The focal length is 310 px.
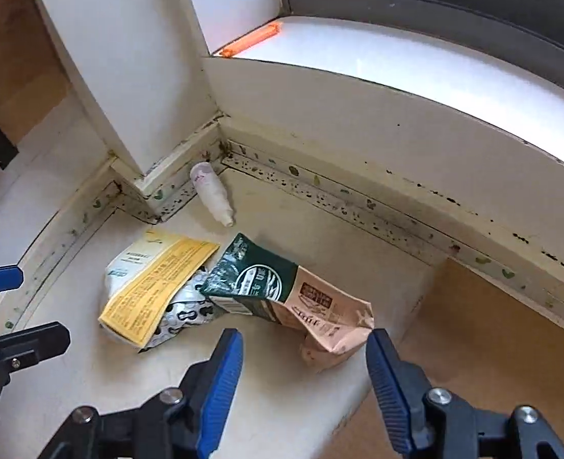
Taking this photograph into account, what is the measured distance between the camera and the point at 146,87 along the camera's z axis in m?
0.238

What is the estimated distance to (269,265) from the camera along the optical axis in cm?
20.5

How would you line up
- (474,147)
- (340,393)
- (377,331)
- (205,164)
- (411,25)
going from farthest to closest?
(205,164)
(411,25)
(340,393)
(474,147)
(377,331)

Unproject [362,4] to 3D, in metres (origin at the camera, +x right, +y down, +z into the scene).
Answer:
(0.070, -0.215, 0.232)

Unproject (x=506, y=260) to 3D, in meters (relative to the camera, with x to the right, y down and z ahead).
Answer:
(0.161, 0.020, 0.183)

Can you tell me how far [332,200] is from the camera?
0.270m

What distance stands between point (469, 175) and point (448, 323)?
0.328ft

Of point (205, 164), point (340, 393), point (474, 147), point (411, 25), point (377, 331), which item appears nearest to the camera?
point (377, 331)

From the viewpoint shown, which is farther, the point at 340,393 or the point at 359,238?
the point at 359,238

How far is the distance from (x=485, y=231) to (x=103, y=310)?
277 mm

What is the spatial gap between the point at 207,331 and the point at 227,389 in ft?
0.456

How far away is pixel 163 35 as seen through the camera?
0.220 meters

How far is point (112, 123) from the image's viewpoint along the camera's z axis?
23.1 cm

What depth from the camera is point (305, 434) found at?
0.554 ft

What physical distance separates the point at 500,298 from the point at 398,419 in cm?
17.0

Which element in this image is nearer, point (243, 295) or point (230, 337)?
point (230, 337)

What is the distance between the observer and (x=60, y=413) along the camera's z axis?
19.9 centimetres

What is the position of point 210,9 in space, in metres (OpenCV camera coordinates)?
(-0.068, -0.201, 0.228)

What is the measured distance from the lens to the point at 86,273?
28.3cm

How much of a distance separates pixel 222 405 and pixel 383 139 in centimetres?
19.1

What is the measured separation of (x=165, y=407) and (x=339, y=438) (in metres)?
0.135

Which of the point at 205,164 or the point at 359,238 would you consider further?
the point at 205,164

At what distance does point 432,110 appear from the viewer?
163 mm
